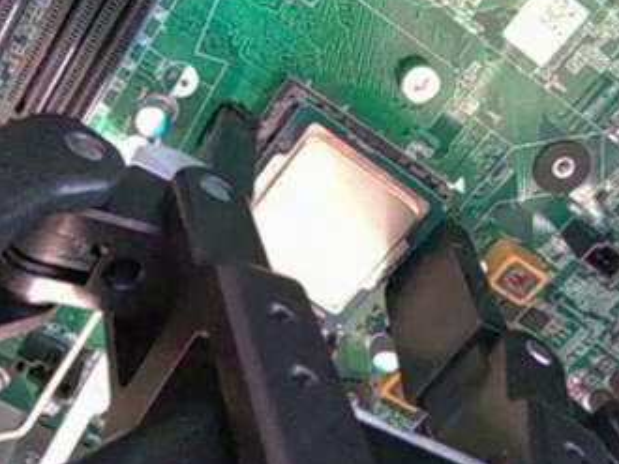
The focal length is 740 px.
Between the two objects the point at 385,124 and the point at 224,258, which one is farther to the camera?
the point at 385,124

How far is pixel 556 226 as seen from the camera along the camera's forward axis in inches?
6.60

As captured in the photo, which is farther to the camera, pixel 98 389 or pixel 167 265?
pixel 98 389

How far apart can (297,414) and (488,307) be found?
0.07 m

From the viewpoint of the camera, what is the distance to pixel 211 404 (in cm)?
7.7

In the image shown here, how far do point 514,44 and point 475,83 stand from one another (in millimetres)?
10

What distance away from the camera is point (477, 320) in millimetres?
125

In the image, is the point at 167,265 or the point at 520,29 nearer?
the point at 167,265

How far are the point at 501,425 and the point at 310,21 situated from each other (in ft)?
0.27

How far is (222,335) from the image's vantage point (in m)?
0.08

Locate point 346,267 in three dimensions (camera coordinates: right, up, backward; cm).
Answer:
(0.8, -0.8, -16.2)

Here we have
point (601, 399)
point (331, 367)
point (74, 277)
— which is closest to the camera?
point (331, 367)

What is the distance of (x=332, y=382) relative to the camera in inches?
3.16

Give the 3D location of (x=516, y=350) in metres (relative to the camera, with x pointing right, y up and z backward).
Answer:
(0.033, -0.019, -0.119)

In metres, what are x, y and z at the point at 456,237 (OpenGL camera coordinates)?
(0.029, -0.001, -0.152)

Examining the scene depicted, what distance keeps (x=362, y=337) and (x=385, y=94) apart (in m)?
0.06

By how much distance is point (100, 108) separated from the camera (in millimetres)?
150

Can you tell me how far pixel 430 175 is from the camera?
160 mm

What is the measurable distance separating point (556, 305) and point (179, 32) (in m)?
0.11

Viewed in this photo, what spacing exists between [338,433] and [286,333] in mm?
14

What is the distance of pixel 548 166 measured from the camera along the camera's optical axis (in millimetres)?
161

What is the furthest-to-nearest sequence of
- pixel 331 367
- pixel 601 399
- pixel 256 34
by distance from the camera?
pixel 601 399, pixel 256 34, pixel 331 367

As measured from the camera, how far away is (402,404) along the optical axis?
0.599 ft
